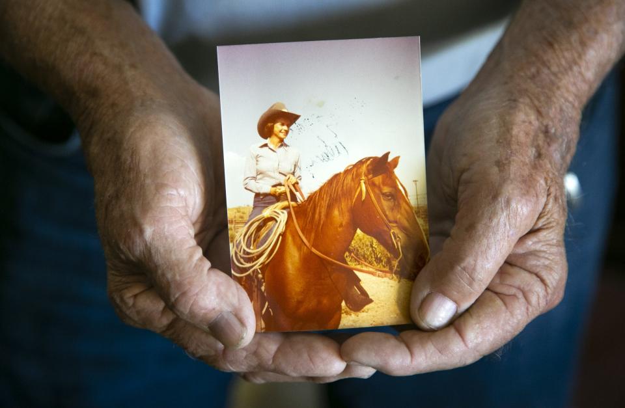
<question>What's the z-distance of the photograph at column 324, row 180 from the camera? (Unit: centimetres) Use a full sentence.</question>
<answer>Measured from the camera, the photograph at column 324, row 180 is 35.3 centimeters away.</answer>
<question>How far does the camera sit from the point at column 249, row 261? (Unit: centimetres) Use a full sentence.</question>
<answer>The point at column 249, row 261 sits 35.3 centimeters from the camera.</answer>
<question>camera to the point at column 241, row 4 distance pls
(Unit: centimetres) Use a full sentence.</question>
<answer>The distance between the camera and the point at column 241, row 4 comes out to 39.3 centimeters.</answer>
<question>Compute the depth of the point at column 146, row 123 in camera coordinates. (Unit: centimetres) Use a full sentence.</question>
<answer>In camera coordinates, the point at column 146, row 123 has a depth of 35.8 centimeters.</answer>
<question>What's the 3D distance the photograph at column 324, row 180 to the point at column 249, row 261? (Unit: centimetres) Use a full sentence.</question>
<answer>The distance from the photograph at column 324, row 180 to the point at column 249, row 261 is 4.8 centimeters.</answer>
